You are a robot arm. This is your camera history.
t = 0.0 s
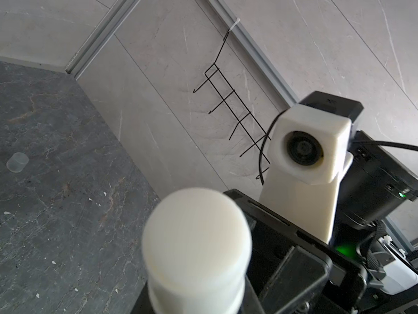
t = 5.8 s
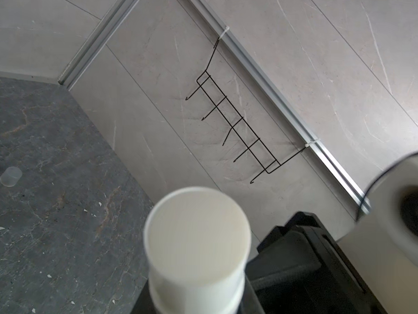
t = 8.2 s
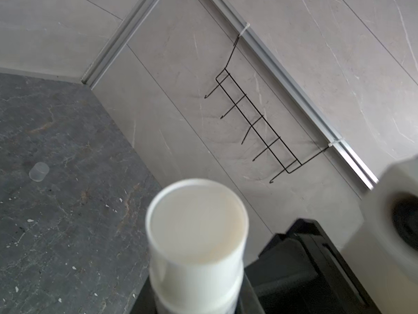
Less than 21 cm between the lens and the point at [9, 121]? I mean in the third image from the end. Nope.
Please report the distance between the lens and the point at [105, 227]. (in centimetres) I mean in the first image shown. 49.7 cm.
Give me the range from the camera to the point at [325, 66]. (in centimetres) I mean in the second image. 62.6 cm.
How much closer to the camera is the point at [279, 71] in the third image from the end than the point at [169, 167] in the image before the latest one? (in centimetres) 11.9 cm.
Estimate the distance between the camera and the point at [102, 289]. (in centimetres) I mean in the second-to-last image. 43.6 cm.
